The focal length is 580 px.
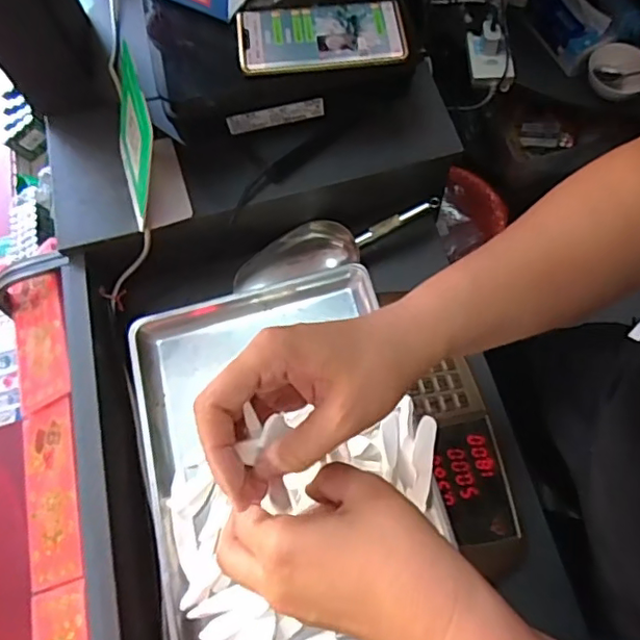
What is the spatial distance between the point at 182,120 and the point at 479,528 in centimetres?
51.2

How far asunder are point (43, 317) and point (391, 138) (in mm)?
452

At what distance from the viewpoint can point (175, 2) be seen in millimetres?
595

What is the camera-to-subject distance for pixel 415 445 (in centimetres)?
56.9

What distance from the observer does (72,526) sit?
643 millimetres

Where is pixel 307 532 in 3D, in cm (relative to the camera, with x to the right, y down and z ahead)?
(-0.5, 10.8, 31.5)

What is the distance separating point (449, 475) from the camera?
618 millimetres

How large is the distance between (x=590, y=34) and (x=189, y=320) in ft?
3.252

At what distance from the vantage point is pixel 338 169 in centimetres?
67.4

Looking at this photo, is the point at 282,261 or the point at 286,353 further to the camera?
the point at 282,261

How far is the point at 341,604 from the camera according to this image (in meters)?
0.306

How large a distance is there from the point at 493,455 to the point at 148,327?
40.0 centimetres

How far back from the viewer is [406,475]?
563 millimetres

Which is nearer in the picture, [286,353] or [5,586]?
[286,353]

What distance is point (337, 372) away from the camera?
31.7cm

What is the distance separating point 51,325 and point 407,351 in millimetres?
501

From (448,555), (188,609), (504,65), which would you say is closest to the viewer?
(448,555)

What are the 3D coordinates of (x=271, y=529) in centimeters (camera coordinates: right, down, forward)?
(-2.5, 10.9, 32.5)

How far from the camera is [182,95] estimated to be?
22.13 inches

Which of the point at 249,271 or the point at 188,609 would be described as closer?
the point at 188,609

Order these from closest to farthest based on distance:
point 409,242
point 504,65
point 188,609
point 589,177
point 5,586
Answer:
point 589,177 < point 188,609 < point 409,242 < point 504,65 < point 5,586

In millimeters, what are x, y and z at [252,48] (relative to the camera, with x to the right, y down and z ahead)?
(-66, -266, 557)

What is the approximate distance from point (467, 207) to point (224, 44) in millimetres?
1053
